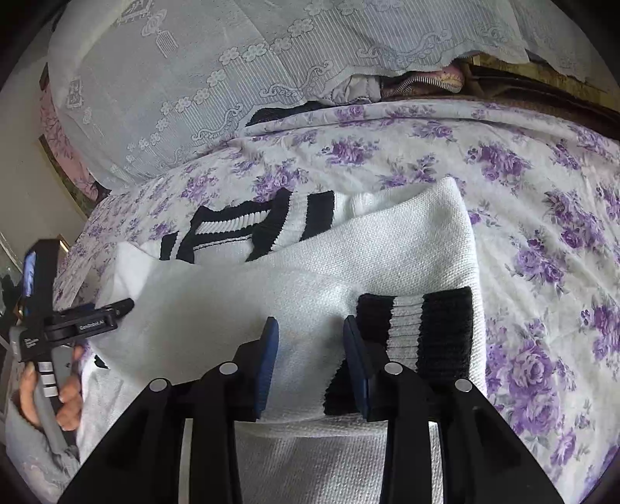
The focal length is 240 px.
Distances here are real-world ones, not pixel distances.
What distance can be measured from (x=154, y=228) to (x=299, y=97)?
0.366 metres

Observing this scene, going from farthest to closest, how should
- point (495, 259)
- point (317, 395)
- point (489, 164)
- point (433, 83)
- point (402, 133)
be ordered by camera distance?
point (433, 83), point (402, 133), point (489, 164), point (495, 259), point (317, 395)

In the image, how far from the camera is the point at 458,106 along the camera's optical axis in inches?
7.34

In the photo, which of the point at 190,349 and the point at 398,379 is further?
the point at 190,349

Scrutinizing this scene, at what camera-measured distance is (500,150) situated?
0.150 meters

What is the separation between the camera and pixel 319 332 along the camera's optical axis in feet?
0.391

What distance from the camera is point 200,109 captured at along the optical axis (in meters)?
0.447

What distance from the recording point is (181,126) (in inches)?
19.21

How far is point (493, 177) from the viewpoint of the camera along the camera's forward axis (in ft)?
0.497

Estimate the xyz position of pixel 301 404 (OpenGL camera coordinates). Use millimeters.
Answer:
(-5, -63, -97)

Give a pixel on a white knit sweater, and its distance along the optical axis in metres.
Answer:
(388, 240), 0.149 metres

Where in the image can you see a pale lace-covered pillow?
(194, 78)

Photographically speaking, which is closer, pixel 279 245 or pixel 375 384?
pixel 375 384

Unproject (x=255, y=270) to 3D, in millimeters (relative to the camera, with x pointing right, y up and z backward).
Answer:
(-40, -3, -166)

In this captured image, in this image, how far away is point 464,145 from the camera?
0.172 metres

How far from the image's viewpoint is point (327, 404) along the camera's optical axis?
0.306 ft

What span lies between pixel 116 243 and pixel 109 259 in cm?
5.2

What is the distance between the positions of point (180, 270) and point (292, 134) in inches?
9.43

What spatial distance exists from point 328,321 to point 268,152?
0.863ft
